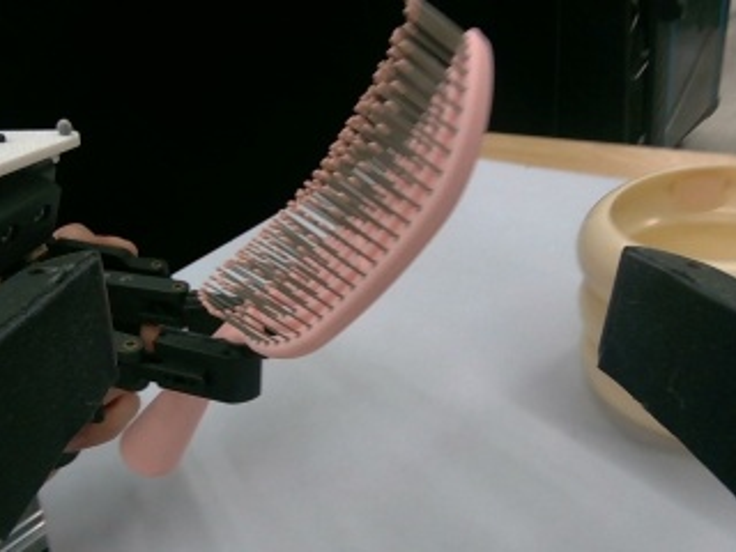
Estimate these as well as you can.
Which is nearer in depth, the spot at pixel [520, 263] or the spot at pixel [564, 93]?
The spot at pixel [520, 263].
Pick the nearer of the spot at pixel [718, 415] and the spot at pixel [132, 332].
The spot at pixel [718, 415].
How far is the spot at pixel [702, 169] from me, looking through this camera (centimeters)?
25.2 cm.
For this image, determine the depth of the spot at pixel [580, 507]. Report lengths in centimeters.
23.1 cm.
